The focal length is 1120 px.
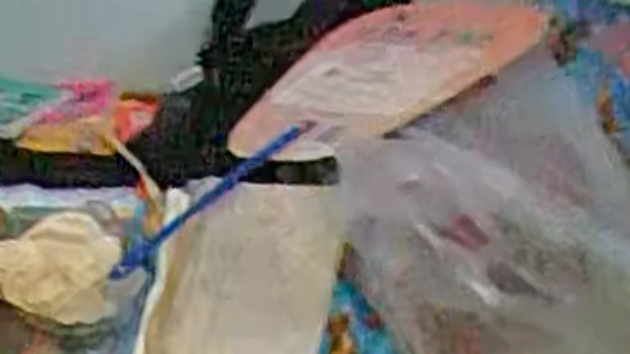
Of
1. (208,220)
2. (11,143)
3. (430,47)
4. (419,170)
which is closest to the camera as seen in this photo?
(419,170)

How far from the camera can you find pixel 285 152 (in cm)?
66.8

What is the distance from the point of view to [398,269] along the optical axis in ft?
2.005

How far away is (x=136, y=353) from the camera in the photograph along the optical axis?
2.138 feet

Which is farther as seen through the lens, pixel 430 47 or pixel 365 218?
pixel 430 47

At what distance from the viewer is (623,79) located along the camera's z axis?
2.382 ft

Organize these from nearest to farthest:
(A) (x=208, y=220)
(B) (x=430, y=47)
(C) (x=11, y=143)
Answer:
(A) (x=208, y=220) < (B) (x=430, y=47) < (C) (x=11, y=143)

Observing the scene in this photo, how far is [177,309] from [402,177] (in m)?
0.156

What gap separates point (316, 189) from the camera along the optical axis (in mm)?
638

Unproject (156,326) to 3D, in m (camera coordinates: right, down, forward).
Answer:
(-0.093, 0.088, 0.648)

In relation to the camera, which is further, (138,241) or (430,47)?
(430,47)

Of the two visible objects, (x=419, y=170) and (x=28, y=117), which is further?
(x=28, y=117)

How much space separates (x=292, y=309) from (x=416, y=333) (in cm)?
6.9

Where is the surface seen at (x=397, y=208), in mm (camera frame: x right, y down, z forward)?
(42, 17, 597)

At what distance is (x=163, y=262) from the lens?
0.654 metres

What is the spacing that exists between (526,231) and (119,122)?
449mm

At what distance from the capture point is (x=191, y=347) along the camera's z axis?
0.638m

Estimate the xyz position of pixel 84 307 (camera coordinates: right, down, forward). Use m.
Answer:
(-0.138, 0.079, 0.659)

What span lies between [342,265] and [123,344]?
0.461 feet

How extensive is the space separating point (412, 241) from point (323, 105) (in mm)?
161

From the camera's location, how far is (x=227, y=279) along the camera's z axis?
64.1cm

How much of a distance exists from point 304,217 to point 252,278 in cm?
4.7

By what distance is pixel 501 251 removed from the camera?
59.3 cm
